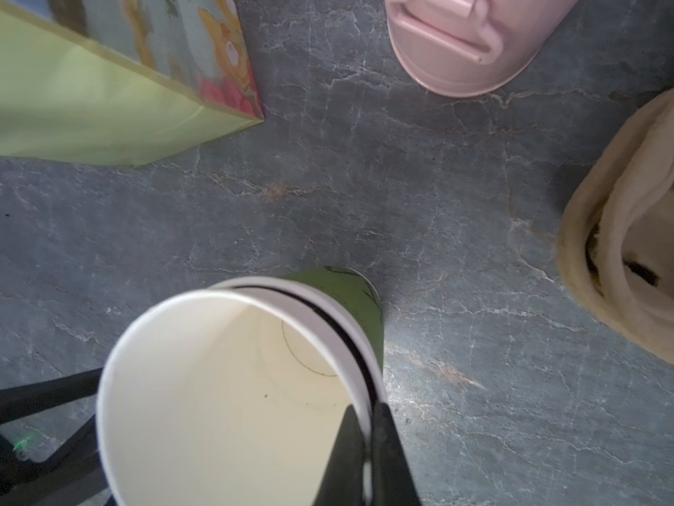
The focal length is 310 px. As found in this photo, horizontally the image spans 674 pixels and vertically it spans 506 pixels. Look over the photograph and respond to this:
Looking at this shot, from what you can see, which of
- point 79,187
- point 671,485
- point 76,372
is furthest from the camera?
point 76,372

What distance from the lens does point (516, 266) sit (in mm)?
182

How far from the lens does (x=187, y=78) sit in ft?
0.484

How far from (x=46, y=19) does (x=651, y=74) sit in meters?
0.258

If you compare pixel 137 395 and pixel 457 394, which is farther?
pixel 457 394

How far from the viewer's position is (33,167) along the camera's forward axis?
0.267 metres

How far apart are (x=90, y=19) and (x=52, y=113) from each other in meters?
0.048

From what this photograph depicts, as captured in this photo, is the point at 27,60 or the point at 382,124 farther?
the point at 382,124

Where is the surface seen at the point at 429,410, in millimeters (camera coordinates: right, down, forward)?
(65, 102, 211)

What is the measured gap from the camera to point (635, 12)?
0.481 feet

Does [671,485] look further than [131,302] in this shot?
No

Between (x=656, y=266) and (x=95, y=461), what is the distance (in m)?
0.248

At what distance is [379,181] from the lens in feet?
0.644

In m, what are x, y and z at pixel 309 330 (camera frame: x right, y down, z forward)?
(-0.007, 0.019, 0.083)

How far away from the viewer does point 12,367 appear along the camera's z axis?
1.014 feet

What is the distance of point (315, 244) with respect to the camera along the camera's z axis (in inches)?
8.43

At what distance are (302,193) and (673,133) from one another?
0.182 m

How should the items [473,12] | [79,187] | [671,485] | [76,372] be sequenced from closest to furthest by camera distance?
[473,12], [671,485], [79,187], [76,372]

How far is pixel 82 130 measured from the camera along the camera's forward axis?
0.500 feet

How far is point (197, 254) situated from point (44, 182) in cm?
14.2

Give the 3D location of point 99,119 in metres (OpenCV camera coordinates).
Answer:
(-0.104, -0.055, 0.145)

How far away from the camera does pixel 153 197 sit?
0.796ft

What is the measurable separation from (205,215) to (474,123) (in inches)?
7.56
